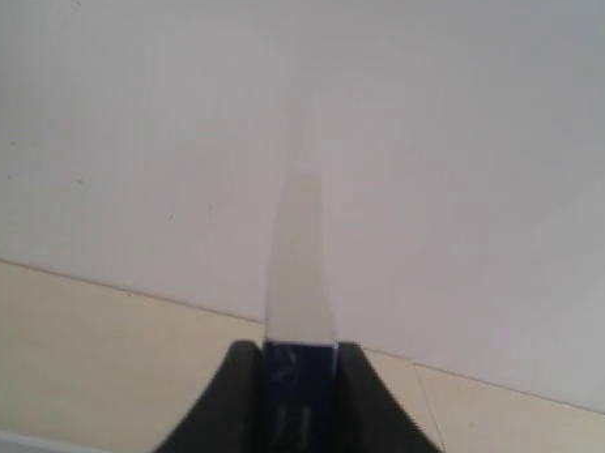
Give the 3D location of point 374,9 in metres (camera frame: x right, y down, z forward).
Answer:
(0.047, -0.140, 0.417)

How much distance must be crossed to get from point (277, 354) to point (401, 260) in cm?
52.3

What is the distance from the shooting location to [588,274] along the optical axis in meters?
0.692

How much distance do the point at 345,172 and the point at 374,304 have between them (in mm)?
190

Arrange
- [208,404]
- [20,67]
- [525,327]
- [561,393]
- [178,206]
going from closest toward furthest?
[208,404] → [20,67] → [178,206] → [525,327] → [561,393]

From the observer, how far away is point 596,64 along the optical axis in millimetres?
479

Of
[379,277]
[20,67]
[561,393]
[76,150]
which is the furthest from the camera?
[561,393]

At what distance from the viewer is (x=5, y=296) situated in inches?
19.90

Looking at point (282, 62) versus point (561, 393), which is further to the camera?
point (561, 393)

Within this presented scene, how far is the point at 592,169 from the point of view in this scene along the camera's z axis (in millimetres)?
565

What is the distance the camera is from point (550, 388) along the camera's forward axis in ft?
2.812

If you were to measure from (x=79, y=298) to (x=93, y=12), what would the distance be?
256 mm

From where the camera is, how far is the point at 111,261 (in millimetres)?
547

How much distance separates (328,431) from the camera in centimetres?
10.0

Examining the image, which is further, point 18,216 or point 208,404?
point 18,216

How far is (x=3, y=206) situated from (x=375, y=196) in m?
0.291

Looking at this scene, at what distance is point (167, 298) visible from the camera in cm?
59.4

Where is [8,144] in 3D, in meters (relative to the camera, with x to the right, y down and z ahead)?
(-0.201, -0.056, 0.442)

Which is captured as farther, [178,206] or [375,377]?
[178,206]

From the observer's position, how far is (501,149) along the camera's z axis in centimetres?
52.6

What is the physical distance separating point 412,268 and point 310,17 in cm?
29.1

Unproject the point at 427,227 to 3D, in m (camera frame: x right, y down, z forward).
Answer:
(0.114, 0.001, 0.584)

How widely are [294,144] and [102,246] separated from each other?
0.182 metres
